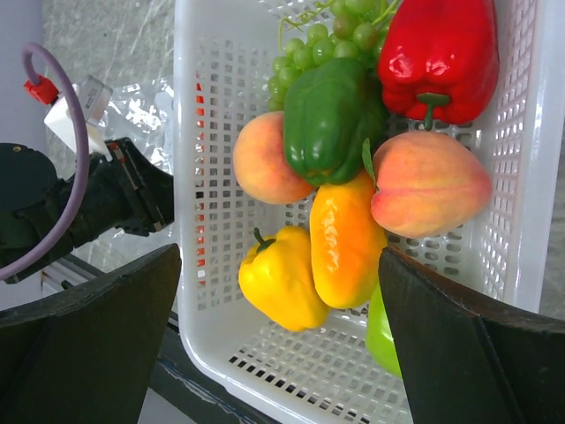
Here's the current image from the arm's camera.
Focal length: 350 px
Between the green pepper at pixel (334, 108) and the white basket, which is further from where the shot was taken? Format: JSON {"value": "white basket"}
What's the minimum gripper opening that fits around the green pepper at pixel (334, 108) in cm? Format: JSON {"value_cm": 7.6}
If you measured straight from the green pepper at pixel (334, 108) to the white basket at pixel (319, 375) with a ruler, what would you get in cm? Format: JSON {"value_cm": 20.7}
